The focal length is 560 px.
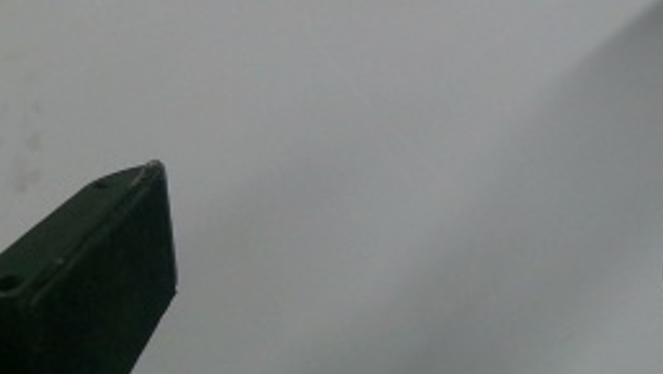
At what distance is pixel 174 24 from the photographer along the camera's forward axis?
0.289 m

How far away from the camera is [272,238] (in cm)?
20.2

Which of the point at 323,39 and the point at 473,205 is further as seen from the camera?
the point at 323,39

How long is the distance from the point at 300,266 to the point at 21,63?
19.6 centimetres

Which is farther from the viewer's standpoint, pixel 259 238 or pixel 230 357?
pixel 259 238

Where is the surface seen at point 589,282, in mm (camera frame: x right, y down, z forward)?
(81, 30, 174)

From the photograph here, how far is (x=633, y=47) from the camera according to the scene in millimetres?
234

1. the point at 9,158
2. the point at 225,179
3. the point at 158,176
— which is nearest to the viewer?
the point at 158,176

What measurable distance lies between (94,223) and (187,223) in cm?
13.7

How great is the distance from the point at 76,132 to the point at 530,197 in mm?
192

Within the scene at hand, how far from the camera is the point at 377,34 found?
0.263m

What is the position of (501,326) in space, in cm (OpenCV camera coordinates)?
(5.2, 4.2, 17.1)

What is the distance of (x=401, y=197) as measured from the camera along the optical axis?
0.205 m

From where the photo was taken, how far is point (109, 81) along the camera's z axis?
0.880 ft

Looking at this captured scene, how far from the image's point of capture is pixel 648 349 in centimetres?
16.0

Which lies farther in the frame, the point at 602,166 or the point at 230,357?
the point at 602,166

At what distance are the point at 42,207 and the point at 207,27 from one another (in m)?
0.118

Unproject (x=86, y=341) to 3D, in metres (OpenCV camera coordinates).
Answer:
(-0.031, 0.019, 0.073)

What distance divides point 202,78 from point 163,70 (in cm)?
2.2

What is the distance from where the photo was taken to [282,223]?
8.09 inches

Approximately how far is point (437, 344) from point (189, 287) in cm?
8.5

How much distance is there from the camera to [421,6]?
0.271 metres

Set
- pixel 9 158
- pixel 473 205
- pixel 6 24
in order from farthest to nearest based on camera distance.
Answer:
pixel 6 24 → pixel 9 158 → pixel 473 205
